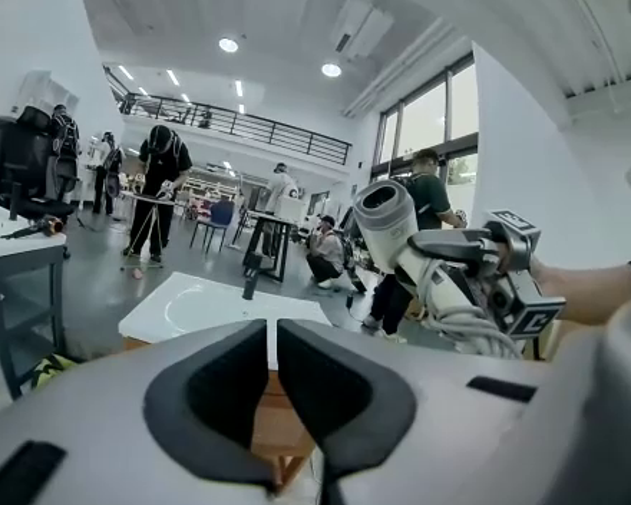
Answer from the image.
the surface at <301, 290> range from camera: 252.9 cm
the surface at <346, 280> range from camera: 330.4 cm
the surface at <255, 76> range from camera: 471.4 cm
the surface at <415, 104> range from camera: 422.5 cm
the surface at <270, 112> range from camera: 543.9 cm
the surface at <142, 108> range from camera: 429.3 cm
